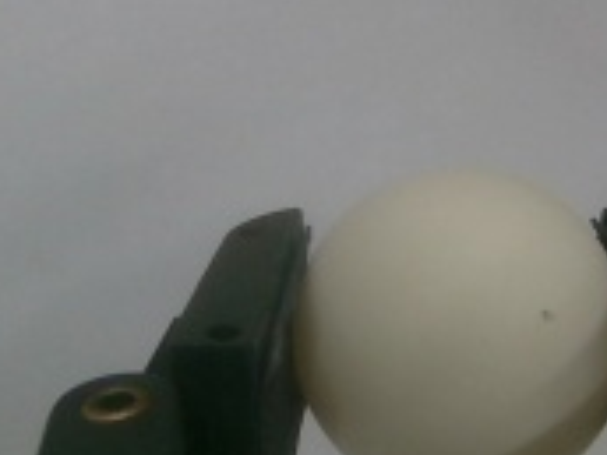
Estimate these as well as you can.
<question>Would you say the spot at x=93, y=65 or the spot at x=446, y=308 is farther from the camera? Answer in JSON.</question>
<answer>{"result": "spot at x=93, y=65"}</answer>
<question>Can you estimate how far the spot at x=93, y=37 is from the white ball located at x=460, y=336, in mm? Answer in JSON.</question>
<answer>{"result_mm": 229}</answer>
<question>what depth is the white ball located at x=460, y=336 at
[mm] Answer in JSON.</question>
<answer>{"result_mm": 69}</answer>
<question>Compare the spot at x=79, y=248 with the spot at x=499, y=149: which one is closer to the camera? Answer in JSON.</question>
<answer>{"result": "spot at x=79, y=248"}</answer>
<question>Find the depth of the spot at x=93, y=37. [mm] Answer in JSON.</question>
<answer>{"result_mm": 268}</answer>
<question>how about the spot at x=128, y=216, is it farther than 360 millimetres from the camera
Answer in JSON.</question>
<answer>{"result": false}</answer>
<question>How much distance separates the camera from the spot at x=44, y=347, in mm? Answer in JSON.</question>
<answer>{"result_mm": 191}</answer>
